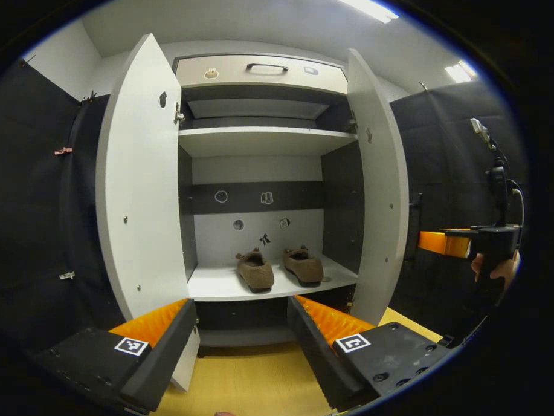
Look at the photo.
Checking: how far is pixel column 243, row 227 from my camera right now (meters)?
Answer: 0.710 meters
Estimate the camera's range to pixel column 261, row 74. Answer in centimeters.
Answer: 40.8 centimeters
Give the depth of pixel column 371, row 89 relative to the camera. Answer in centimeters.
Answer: 35.1 centimeters
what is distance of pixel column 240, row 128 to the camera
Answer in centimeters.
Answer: 42.5 centimeters
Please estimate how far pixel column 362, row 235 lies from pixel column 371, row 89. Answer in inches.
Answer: 17.3 inches
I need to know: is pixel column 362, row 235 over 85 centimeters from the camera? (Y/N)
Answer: N
